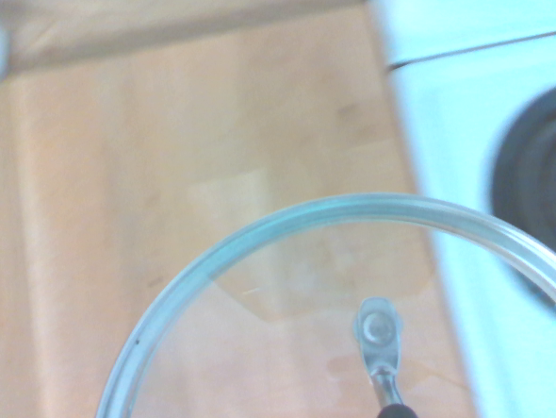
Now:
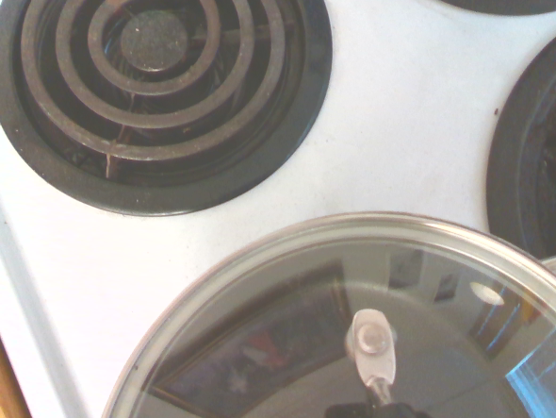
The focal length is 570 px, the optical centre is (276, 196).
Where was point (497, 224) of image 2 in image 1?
out of view
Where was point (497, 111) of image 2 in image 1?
out of view
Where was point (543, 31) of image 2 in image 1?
out of view
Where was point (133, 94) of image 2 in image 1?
out of view
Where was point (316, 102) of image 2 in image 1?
out of view
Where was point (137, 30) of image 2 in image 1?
out of view
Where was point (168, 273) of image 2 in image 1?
out of view
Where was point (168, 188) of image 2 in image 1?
out of view
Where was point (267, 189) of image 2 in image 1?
out of view
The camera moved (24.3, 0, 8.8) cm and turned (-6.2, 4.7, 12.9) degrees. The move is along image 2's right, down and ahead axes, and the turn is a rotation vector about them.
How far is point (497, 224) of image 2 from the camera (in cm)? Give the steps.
In image 1: out of view, so can't triangulate
Estimated depth ≈ 29.2 cm
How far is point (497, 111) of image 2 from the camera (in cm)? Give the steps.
In image 1: out of view, so can't triangulate
Estimated depth ≈ 30.6 cm
